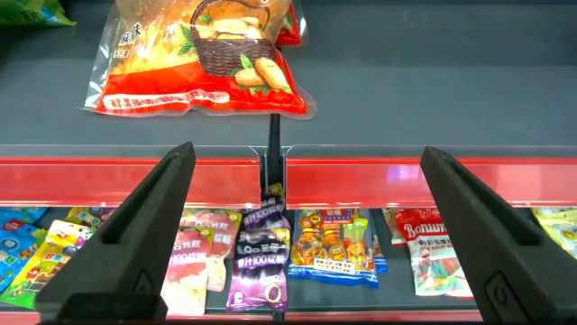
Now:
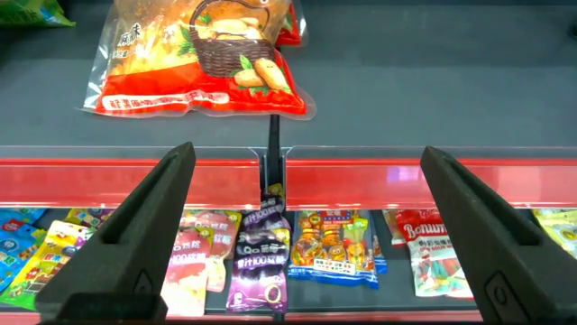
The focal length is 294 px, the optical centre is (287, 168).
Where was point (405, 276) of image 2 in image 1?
[405, 276]
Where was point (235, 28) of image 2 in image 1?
[236, 27]
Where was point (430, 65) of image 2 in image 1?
[430, 64]
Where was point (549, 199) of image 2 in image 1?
[549, 198]
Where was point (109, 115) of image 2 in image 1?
[110, 114]
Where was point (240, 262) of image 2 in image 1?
[240, 261]
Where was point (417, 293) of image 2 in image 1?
[417, 293]
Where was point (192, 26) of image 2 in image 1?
[193, 26]
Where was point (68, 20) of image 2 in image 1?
[68, 20]
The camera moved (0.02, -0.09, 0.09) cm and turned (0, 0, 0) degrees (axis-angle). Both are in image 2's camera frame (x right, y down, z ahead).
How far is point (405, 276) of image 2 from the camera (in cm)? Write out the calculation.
In image 1: (405, 276)
Lens distortion: small
With the camera's turn undone = (405, 276) rotated by (0, 0, 0) degrees = (405, 276)
Parallax in x = 405 - 405 = 0 px, too small to triangulate
Estimated depth ≈ 55.9 cm
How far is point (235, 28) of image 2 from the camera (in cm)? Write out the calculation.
In image 1: (236, 27)
Lens distortion: small
With the camera's turn undone = (236, 27) rotated by (0, 0, 0) degrees = (236, 27)
Parallax in x = 236 - 235 = 1 px, too small to triangulate
Estimated depth ≈ 22.9 cm
